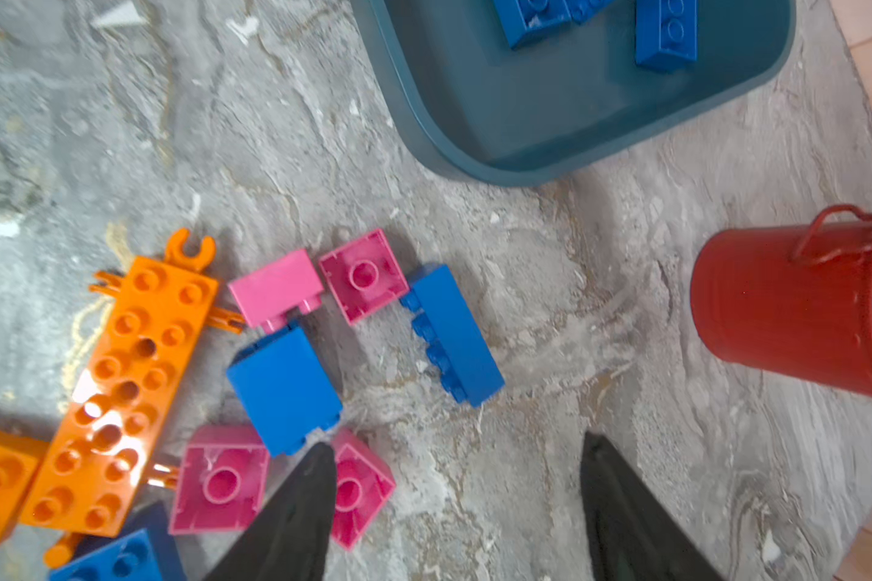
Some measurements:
**Question:** to reach the pink lego at (361, 488) do the jaws go right? Reply YES or NO.
**Answer:** NO

**Question:** Project the fingertip-to-pink lego at (361, 488) vector onto the approach axis: how long is it?
**Answer:** Still 5.3 centimeters.

**Question:** which way in the cam pic up or down so the jaws face the pink lego at (361, 488)
**Answer:** Go down to aim at the pink lego at (361, 488).

